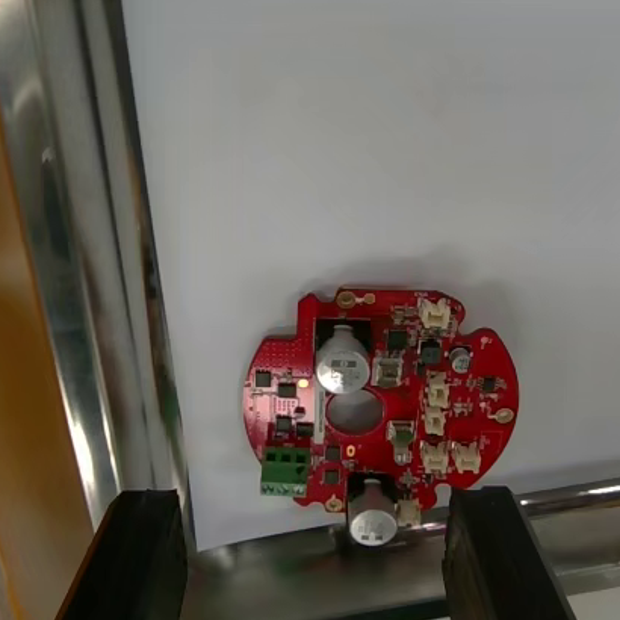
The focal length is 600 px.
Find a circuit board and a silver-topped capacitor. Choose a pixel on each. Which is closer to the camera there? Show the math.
Circuit board: pixel (421, 401), depth ~ 19.4 cm
Silver-topped capacitor: pixel (342, 360), depth ~ 17.1 cm
Comparison: 17.1 < 19.4
Closer: silver-topped capacitor
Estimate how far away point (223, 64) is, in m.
0.16
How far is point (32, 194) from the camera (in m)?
0.14
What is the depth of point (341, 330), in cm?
18.0
